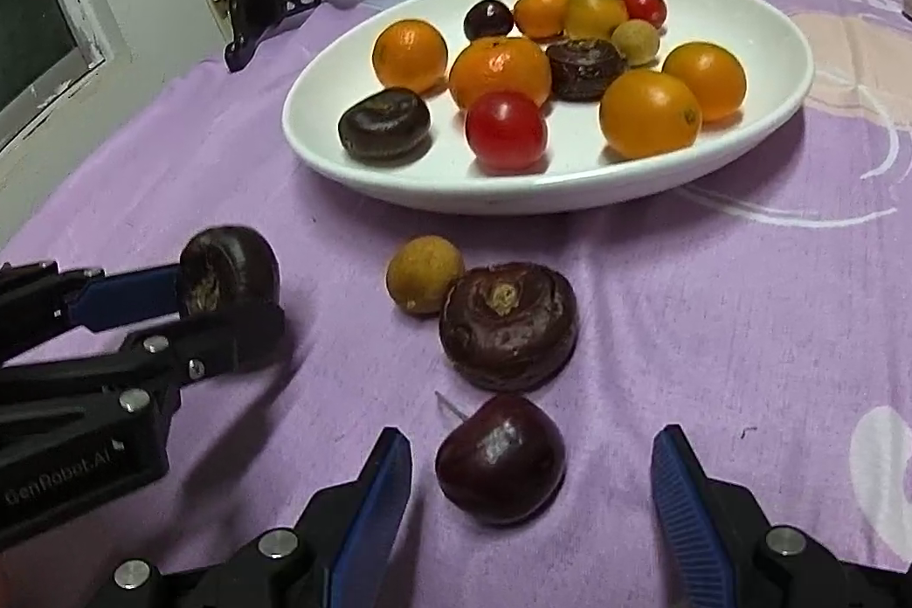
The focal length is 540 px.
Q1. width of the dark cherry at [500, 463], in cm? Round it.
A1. My estimate is 3 cm.

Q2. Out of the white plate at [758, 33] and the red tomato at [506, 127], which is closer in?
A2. The red tomato is nearer the lens.

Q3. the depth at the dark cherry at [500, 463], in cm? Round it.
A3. The depth is 12 cm.

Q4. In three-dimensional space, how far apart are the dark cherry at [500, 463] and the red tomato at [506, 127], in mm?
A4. Roughly 122 mm in a straight line.

